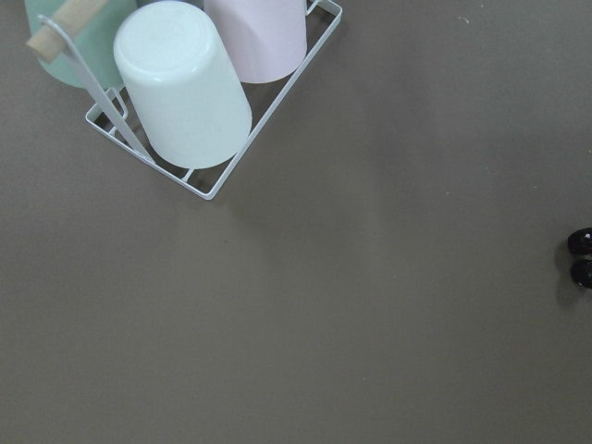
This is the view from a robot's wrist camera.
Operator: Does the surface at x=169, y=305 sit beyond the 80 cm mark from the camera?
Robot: no
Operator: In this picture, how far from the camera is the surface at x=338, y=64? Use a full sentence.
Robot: The surface at x=338, y=64 is at a depth of 41.5 cm.
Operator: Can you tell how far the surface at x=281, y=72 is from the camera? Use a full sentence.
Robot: From the lens, the surface at x=281, y=72 is about 30.6 cm away.
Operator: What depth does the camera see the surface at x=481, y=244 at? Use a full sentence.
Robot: The z-distance from the camera to the surface at x=481, y=244 is 38.1 cm.
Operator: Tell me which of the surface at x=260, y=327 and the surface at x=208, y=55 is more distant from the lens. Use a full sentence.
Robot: Between the surface at x=260, y=327 and the surface at x=208, y=55, the one lying at greater depth is the surface at x=260, y=327.
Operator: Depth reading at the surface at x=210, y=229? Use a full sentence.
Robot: From the look of it, the surface at x=210, y=229 is 37.1 cm from the camera.
